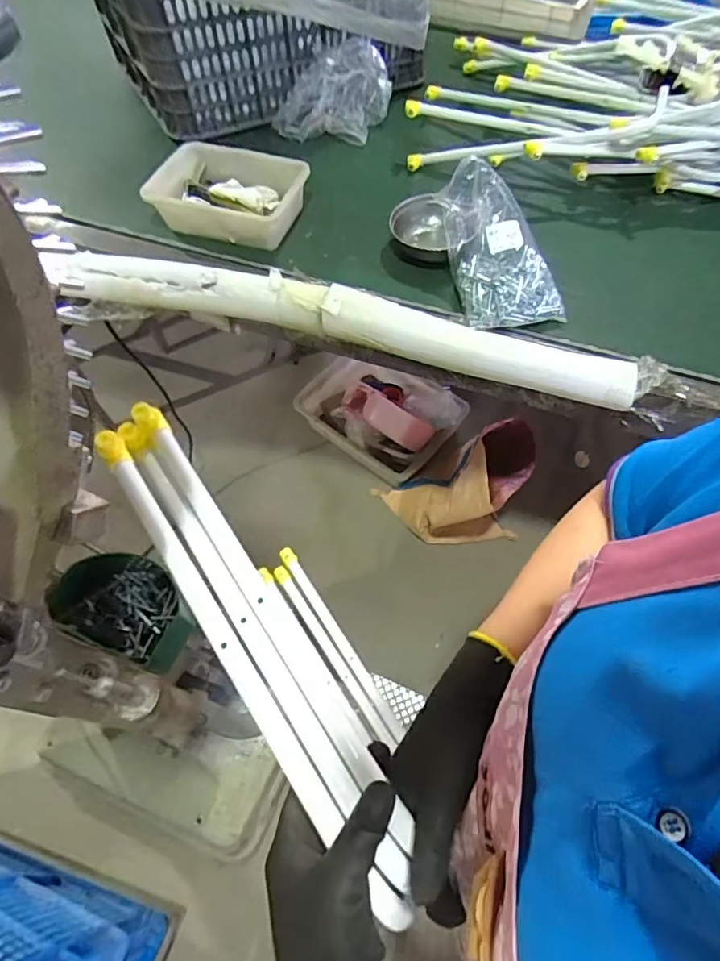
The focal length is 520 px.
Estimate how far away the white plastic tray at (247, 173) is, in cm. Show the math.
Endpoints: (144, 182), (300, 212)
Actual size ≈ 27.4 cm
Apparent size = sqrt((300 - 144)^2 + (212 - 182)^2) = 159 px
Depth = focal length * actual size / apparent size = 520 * 27.4 / 159 = 89.6 cm
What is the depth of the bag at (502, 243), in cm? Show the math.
Endpoints: (465, 158), (521, 327)
Actual size ≈ 28.8 cm
Apparent size = sqrt((521 - 465)^2 + (327 - 158)^2) = 178 px
Depth = focal length * actual size / apparent size = 520 * 28.8 / 178 = 84.1 cm
